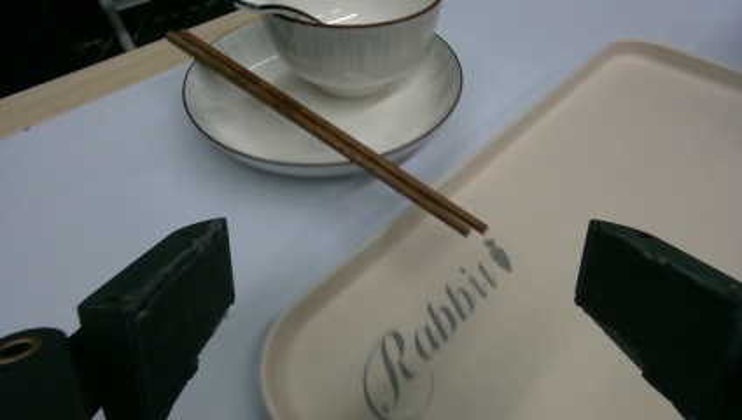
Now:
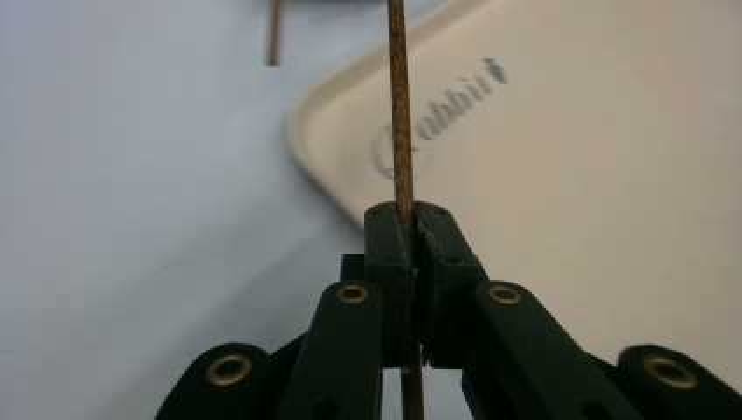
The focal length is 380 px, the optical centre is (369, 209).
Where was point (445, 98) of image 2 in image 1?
[446, 298]
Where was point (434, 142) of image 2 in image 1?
[435, 363]
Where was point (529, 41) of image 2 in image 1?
[530, 214]
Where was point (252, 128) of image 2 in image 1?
[224, 357]
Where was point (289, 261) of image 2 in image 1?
out of view
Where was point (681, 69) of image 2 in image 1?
[707, 234]
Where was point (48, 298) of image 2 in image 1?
out of view
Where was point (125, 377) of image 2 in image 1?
out of view
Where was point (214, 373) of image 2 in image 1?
on the gripper
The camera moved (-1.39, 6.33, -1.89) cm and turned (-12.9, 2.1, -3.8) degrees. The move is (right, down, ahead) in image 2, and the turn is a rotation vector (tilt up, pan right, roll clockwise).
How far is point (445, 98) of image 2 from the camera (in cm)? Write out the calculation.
Same point in image 1: (446, 298)
Lens distortion: small
Corrected for the turn = (446, 298) rotated by (12.9, -2.1, 3.8) degrees = (427, 215)
Disparity in y = 215 - 98 = 117 px
Pixels from centre = 215 - 209 = 6 px
Depth = (focal length * move down - pixels from centre * move ahead) / disparity = (380 * 6.33 - 6 * (-1.89)) / 117 = (2405.4 - (-11.34)) / 117 = 2416.74 / 117 = 20.7 cm
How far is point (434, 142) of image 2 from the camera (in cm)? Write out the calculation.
Same point in image 1: (435, 363)
Lens distortion: small
Corrected for the turn = (435, 363) rotated by (12.9, -2.1, 3.8) degrees = (410, 273)
Disparity in y = 273 - 142 = 131 px
Pixels from centre = 273 - 209 = 64 px
Depth = (focal length * move down - pixels from centre * move ahead) / disparity = (380 * 6.33 - 64 * (-1.89)) / 131 = (2405.4 - (-120.96)) / 131 = 2526.36 / 131 = 19.3 cm
